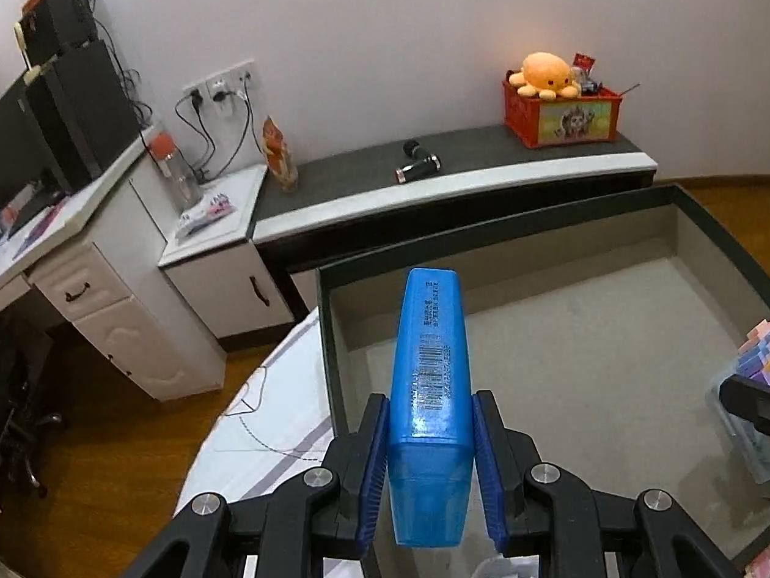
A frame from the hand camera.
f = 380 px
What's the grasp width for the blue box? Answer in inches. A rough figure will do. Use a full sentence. The span of the blue box from edge to edge is 1 in.
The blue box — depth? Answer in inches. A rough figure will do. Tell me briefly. The blue box sits 4 in from the camera.
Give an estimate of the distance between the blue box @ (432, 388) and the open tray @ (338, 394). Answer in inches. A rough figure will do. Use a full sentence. The open tray lies at a distance from the blue box of about 3 in.
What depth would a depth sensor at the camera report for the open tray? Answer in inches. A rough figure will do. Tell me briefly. The depth of the open tray is 7 in.
